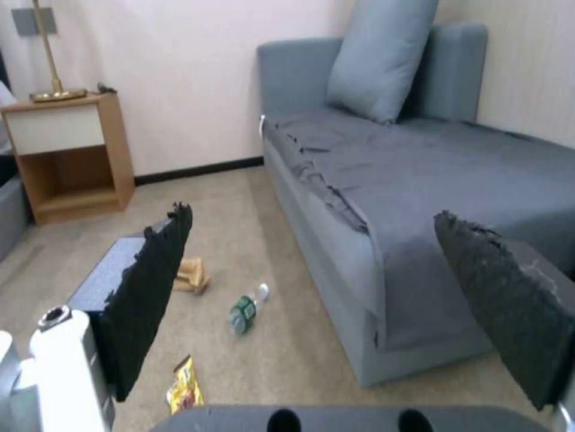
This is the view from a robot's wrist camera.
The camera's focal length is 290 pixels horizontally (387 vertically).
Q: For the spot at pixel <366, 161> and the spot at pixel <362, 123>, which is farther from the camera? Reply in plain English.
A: The spot at pixel <362, 123> is deeper.
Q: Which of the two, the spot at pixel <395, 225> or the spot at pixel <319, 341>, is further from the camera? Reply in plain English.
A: The spot at pixel <319, 341> is more distant.
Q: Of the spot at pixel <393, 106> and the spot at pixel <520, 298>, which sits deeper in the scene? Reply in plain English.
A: The farther one is the spot at pixel <393, 106>.
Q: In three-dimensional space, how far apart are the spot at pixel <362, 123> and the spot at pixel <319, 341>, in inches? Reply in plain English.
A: It comes to 29.1 in.
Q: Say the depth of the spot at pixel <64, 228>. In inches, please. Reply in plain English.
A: 55.3 in.
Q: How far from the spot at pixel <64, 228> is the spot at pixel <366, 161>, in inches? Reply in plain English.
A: They're about 56.5 in apart.
